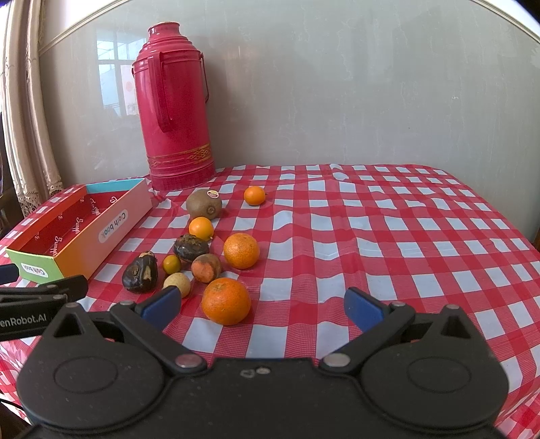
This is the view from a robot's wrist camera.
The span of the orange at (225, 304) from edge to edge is 4 cm.
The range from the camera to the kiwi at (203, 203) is 36 cm.
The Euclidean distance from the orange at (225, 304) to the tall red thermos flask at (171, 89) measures 41 cm.
